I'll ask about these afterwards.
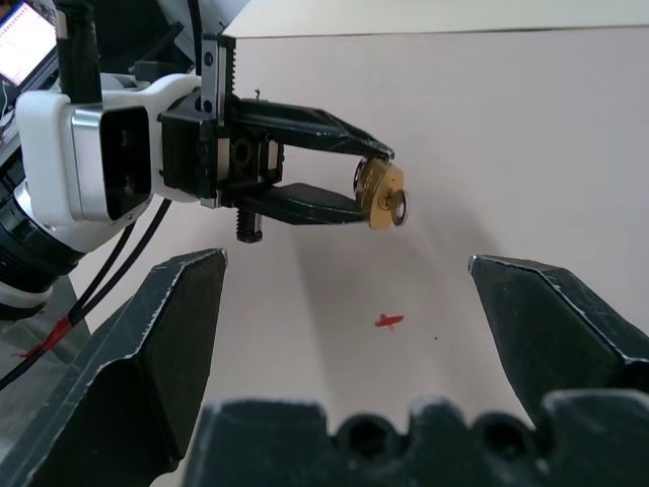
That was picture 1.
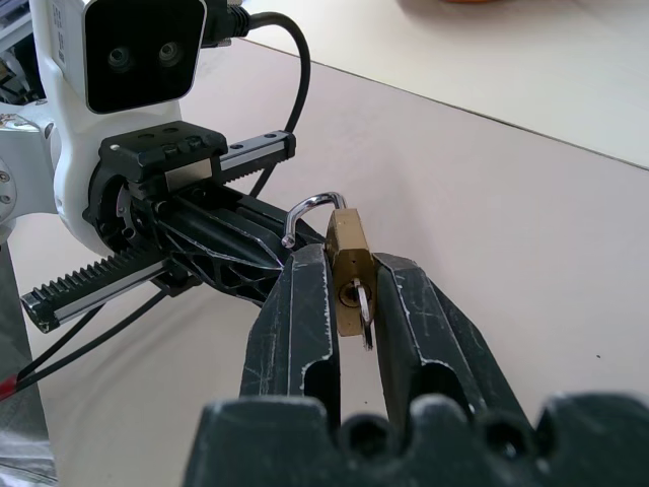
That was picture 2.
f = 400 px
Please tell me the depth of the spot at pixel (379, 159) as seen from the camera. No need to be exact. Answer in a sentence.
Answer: In this image, the depth of the spot at pixel (379, 159) is roughly 31 cm.
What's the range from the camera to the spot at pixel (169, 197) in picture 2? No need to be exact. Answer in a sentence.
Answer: The depth of the spot at pixel (169, 197) in picture 2 is 14 cm.
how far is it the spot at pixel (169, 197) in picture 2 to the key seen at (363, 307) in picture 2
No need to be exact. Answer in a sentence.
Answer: The direct distance between the spot at pixel (169, 197) in picture 2 and the key seen at (363, 307) in picture 2 works out to 8 cm.
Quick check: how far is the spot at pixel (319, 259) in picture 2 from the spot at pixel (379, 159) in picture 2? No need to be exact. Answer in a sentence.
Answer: The distance from the spot at pixel (319, 259) in picture 2 to the spot at pixel (379, 159) in picture 2 is 23 cm.
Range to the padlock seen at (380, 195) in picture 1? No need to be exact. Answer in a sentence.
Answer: From the look of it, the padlock seen at (380, 195) in picture 1 is 17 cm from the camera.
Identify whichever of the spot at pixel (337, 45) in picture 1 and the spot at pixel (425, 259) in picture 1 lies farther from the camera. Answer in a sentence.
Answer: For the spot at pixel (337, 45) in picture 1 versus the spot at pixel (425, 259) in picture 1, the deeper object is the spot at pixel (337, 45) in picture 1.
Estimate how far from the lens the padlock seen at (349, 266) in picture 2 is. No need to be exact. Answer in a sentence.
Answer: Relative to the camera, the padlock seen at (349, 266) in picture 2 sits at a depth of 10 cm.
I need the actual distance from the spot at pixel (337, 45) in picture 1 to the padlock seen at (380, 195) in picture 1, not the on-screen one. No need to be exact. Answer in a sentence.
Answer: The vector from the spot at pixel (337, 45) in picture 1 to the padlock seen at (380, 195) in picture 1 has a length of 33 cm.
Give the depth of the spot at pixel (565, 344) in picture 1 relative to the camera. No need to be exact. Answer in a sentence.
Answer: The camera depth at the spot at pixel (565, 344) in picture 1 is 7 cm.
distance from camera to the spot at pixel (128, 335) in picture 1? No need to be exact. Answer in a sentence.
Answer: From the look of it, the spot at pixel (128, 335) in picture 1 is 6 cm from the camera.
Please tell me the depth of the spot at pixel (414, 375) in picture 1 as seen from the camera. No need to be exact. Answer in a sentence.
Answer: Measured from the camera, the spot at pixel (414, 375) in picture 1 is 20 cm away.
